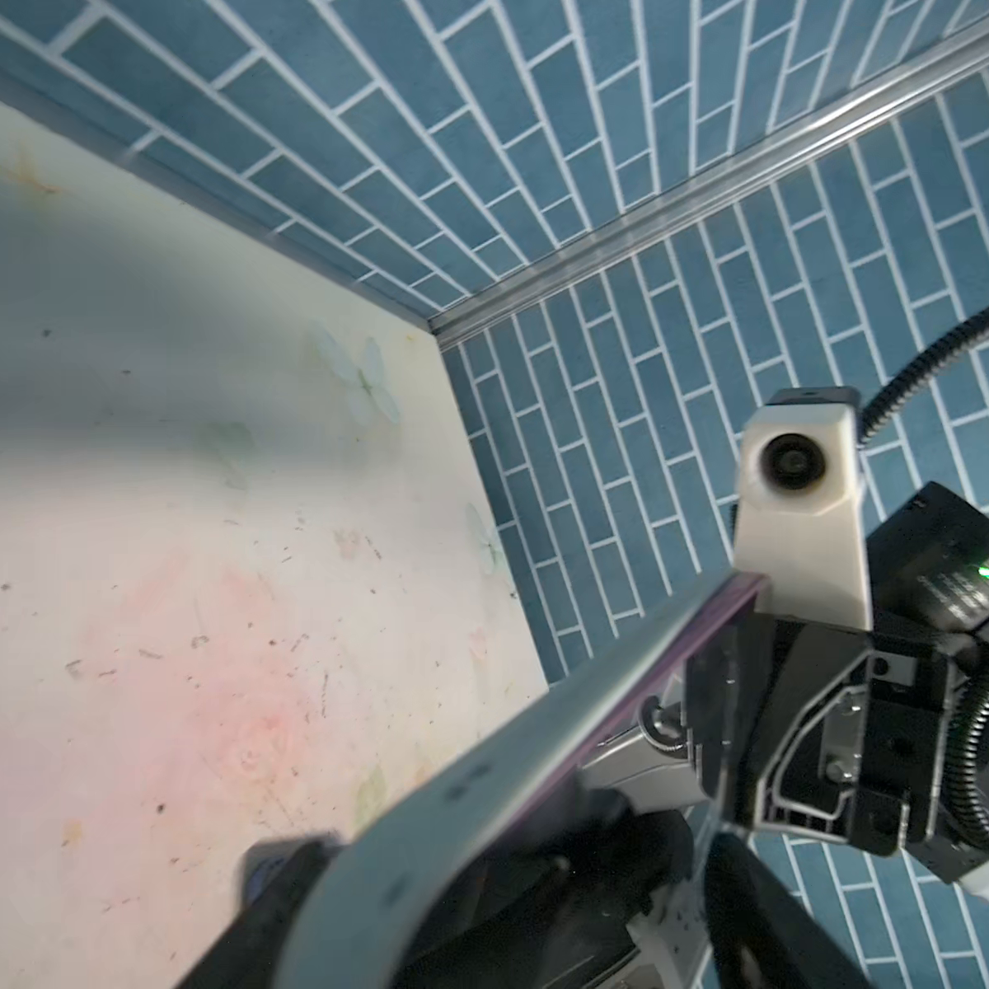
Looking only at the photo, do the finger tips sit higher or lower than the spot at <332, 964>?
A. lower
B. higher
B
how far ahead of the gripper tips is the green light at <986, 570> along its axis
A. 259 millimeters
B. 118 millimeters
B
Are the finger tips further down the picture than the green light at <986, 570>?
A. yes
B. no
A
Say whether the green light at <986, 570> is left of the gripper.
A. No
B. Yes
A
